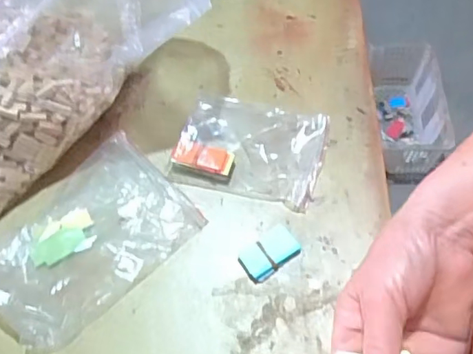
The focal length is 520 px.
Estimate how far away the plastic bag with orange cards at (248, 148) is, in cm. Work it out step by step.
Endpoints: (181, 131), (322, 166)
Actual span ~ 17.1 cm
Apparent span = sqrt((322 - 181)**2 + (166 - 131)**2) = 145 px
Distance from the camera = focal length * actual span / apparent span = 520 * 17.1 / 145 = 61.3 cm
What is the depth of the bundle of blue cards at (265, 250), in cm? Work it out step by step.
Endpoints: (245, 272), (293, 236)
Actual span ~ 6.4 cm
Apparent span = sqrt((293 - 245)**2 + (272 - 236)**2) = 60 px
Distance from the camera = focal length * actual span / apparent span = 520 * 6.4 / 60 = 55.5 cm
